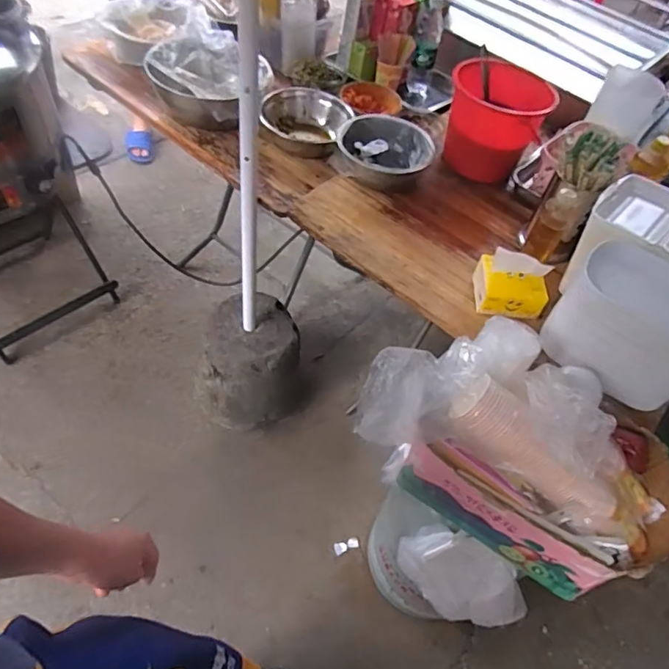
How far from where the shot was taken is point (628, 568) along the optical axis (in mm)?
656

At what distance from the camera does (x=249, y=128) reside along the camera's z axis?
3.161ft

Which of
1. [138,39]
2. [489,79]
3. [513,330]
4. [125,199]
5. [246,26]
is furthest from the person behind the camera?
[125,199]

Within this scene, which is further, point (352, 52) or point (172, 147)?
point (172, 147)

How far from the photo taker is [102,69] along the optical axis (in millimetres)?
1292

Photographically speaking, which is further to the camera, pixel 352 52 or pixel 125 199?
pixel 125 199

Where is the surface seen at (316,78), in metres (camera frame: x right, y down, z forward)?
(-0.042, -0.625, 1.319)

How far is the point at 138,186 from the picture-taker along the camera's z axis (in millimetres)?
1989

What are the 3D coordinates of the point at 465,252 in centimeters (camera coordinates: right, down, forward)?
(25.4, -15.9, 103.0)

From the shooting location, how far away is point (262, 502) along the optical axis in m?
1.431

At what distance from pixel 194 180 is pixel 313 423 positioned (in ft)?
3.604

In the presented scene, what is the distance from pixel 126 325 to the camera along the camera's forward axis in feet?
5.565

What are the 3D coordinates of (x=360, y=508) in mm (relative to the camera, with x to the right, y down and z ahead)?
(69, 458, 1404)

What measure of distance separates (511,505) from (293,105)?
3.231 feet

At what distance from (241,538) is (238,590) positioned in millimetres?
120

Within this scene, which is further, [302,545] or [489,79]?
[302,545]

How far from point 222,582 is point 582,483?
3.101 feet

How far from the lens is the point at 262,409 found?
1443 millimetres

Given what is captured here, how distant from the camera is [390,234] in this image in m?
1.047

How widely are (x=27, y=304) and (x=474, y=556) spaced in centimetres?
151.5

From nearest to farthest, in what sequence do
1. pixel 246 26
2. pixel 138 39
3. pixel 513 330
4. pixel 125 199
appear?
pixel 513 330 → pixel 246 26 → pixel 138 39 → pixel 125 199

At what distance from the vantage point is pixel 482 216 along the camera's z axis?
3.694 ft

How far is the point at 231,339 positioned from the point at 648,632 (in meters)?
1.240
